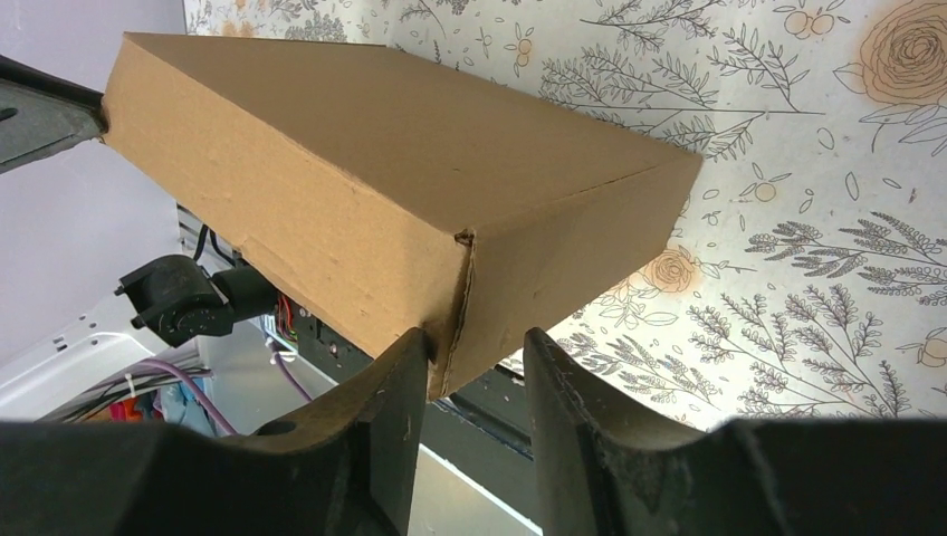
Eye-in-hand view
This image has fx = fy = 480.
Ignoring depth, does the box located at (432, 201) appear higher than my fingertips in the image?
Yes.
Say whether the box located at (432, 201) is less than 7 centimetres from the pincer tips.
Yes.
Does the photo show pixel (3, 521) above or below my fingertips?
Below.
